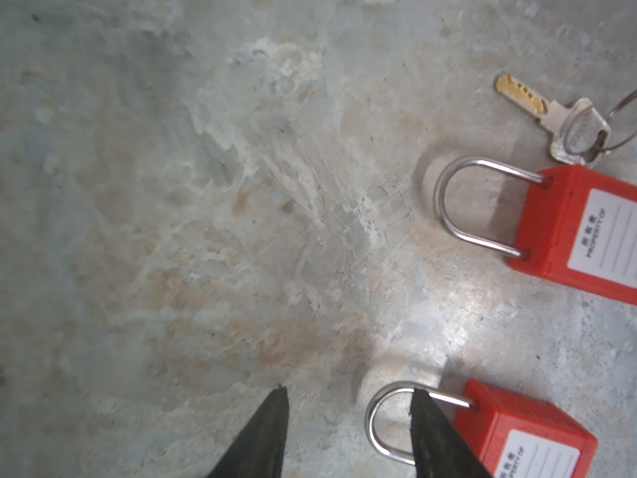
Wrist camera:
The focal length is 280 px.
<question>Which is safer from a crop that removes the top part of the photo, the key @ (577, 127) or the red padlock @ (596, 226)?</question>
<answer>The red padlock.</answer>
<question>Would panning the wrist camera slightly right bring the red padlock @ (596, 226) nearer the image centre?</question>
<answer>Yes.</answer>
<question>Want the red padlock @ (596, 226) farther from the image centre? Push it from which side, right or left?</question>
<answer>Left.</answer>
